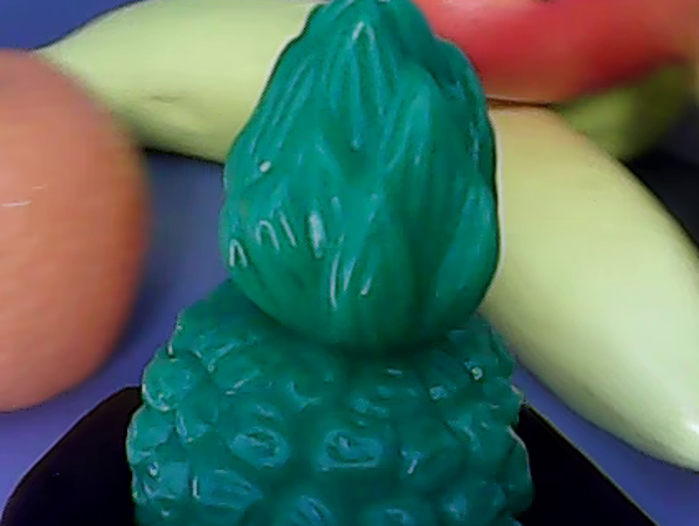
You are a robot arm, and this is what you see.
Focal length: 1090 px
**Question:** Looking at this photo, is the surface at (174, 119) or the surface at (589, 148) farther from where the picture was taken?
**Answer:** surface at (174, 119)

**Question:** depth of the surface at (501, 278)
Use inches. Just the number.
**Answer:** 6.4

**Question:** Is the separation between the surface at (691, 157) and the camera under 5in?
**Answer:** no

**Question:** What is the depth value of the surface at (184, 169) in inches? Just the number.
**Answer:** 8.5

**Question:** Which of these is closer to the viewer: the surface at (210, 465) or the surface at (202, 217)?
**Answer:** surface at (210, 465)

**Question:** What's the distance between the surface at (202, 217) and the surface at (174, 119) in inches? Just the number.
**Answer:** 0.8

